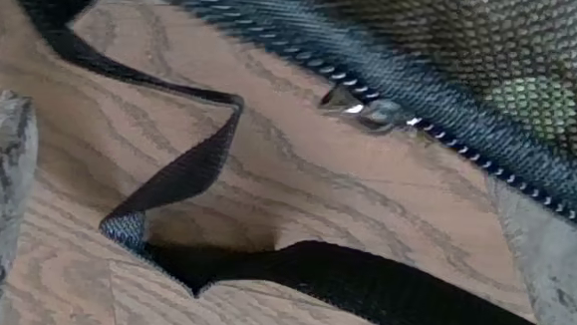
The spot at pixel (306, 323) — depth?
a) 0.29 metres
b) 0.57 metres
a)
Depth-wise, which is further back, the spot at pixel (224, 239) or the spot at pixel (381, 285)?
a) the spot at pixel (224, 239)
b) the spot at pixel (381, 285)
a)
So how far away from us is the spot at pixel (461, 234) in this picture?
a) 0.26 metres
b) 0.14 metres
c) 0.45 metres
a)
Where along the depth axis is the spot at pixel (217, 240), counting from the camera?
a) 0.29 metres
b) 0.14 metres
a)
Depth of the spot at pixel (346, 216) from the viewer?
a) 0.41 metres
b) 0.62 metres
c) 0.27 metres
c)
